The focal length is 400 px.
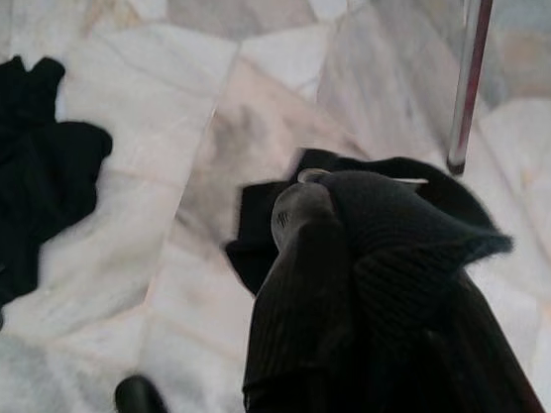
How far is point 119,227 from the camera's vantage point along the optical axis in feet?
2.31

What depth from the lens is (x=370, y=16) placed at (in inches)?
31.30

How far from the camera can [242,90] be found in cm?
76.6

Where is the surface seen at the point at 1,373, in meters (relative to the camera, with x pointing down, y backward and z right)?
(0.270, -0.655, -0.441)

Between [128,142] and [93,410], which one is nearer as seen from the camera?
[93,410]

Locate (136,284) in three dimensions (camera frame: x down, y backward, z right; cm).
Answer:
(13.1, -68.0, -23.3)

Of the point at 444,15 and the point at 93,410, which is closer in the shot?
the point at 93,410

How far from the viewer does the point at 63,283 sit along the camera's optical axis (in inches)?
26.95

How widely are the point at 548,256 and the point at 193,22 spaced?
792mm

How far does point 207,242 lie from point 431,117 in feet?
1.53

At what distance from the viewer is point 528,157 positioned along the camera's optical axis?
28.68 inches

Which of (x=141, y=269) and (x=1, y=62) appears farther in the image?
(x=1, y=62)

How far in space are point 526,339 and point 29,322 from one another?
32.46 inches

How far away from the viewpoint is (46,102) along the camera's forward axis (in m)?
0.77

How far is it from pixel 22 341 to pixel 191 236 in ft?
1.06

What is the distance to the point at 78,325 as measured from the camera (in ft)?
2.19

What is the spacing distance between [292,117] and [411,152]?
8.90 inches

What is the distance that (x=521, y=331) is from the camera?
2.159 feet

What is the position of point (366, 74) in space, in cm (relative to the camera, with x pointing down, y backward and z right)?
(-25.2, -76.5, 17.4)

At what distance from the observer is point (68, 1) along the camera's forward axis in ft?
2.74

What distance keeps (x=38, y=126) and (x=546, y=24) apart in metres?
1.01
